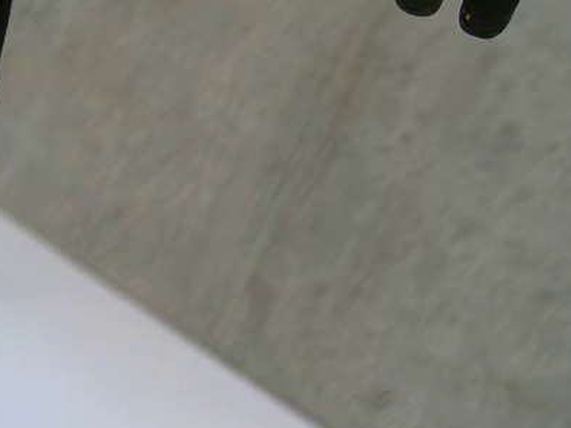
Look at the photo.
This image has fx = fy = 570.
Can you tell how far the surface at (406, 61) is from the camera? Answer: 65.0 cm from the camera.
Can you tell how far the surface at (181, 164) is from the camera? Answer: 75.0 cm from the camera.
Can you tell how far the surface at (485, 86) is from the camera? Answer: 62.2 cm from the camera.
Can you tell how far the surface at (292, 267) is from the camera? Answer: 70.0 cm from the camera.
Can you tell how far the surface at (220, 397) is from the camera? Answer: 65.0 cm from the camera.
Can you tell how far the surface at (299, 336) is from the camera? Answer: 69.8 cm from the camera.
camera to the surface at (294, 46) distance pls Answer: I'd say 69.4 cm.
